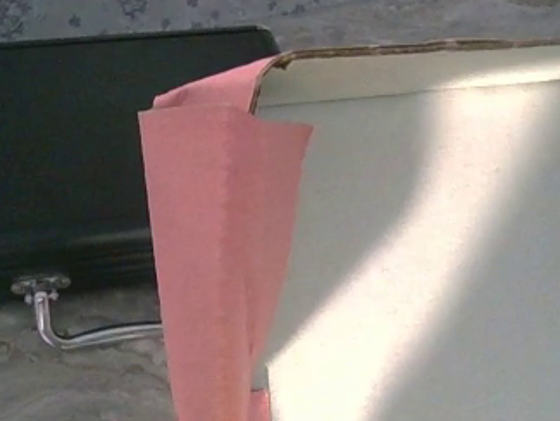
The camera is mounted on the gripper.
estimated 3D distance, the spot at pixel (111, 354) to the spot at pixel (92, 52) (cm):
23.0
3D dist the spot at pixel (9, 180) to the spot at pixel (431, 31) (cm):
46.2
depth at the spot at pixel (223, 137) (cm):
7.8
